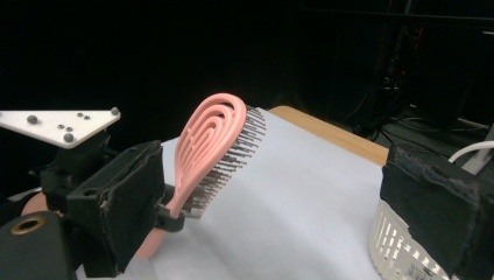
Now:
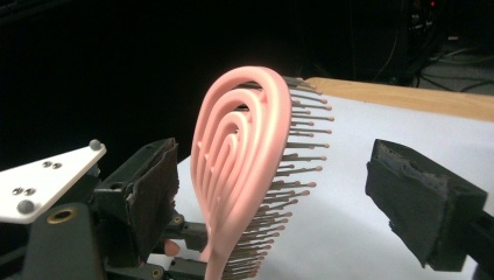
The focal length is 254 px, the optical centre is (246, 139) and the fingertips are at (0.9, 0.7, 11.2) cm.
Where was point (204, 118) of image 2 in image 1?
[196, 115]
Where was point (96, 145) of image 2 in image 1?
[115, 111]
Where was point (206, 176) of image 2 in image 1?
[188, 150]
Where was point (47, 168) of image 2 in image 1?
[80, 117]
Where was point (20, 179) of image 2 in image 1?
[62, 119]
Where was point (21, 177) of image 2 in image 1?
[63, 119]
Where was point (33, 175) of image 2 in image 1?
[70, 120]
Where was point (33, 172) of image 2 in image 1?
[70, 117]
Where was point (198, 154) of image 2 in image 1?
[186, 136]
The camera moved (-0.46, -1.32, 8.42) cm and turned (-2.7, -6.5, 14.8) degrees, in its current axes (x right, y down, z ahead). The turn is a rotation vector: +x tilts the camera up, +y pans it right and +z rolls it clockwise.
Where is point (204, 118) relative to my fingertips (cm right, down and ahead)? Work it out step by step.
Match in image 1: (196, 115)
Lens distortion: small, but the point shifts too little to triangulate reliably
Depth by eye ≈ 13.6 cm
Right of the camera = (x - centre x) × depth / focal length = (204 - 246) × 13.6 / 254 = -2.2 cm
Down from the camera = (y - centre y) × depth / focal length = (118 - 139) × 13.6 / 254 = -1.1 cm
From the fingertips = (right, down, depth) - fingertips = (-2.2, -1.1, 13.6) - (0.9, 0.7, 11.2) = (-3.1, -1.8, 2.4) cm
If I closed now, would that point be between the fingertips? no
